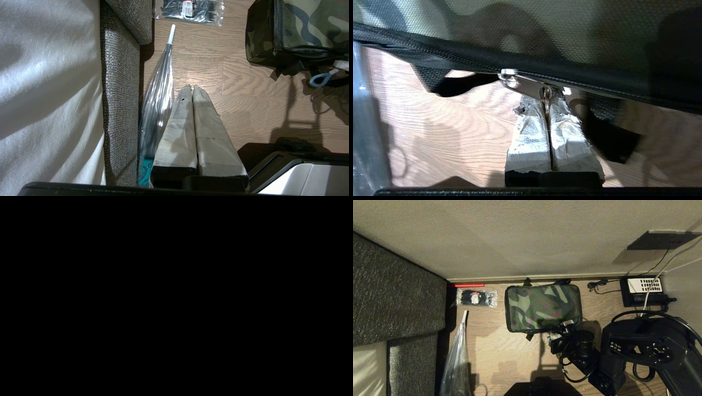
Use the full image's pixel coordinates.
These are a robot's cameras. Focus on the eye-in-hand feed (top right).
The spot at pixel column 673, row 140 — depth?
About 205 mm.
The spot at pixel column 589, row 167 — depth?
About 71 mm.
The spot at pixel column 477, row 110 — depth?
About 309 mm.
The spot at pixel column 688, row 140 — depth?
About 200 mm.
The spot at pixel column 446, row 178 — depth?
About 374 mm.
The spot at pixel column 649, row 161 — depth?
About 219 mm.
